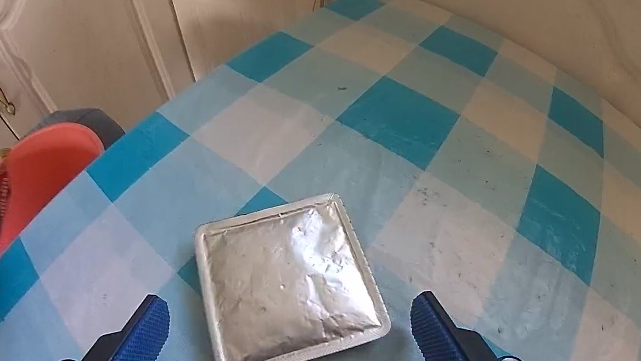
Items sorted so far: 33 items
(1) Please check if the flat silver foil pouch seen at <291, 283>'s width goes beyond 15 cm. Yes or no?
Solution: no
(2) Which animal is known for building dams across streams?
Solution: Beavers are known for building dams across streams.
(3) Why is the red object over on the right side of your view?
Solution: It isn't on the right; the red object is at the left edge.
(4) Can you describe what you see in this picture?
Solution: A square, silvery foil-covered item lies on a blue and white checked cloth between two gripper fingers, with a red object and pale panelled doors in the background.
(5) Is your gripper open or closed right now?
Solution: It is open.
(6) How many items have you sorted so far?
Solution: I have sorted 33 items so far.
